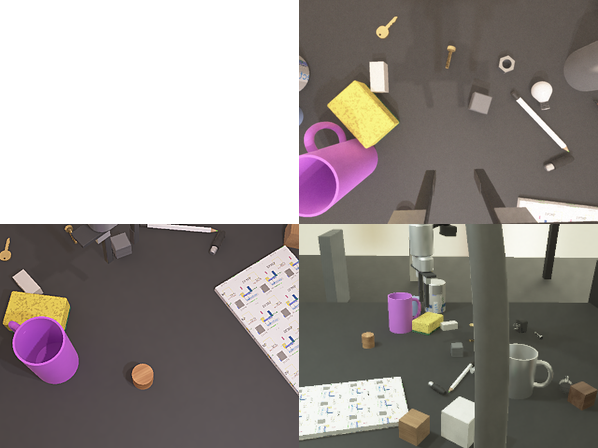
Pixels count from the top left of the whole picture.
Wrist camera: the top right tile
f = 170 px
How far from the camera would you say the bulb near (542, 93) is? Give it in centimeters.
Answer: Roughly 27.1 centimeters.
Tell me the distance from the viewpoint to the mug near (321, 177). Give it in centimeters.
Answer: Depth: 25.1 centimeters.
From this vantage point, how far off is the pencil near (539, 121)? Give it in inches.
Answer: It's roughly 11.5 inches from the lens.
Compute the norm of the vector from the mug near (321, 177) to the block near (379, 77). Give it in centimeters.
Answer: Approximately 17.8 centimeters.
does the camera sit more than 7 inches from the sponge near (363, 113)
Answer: yes
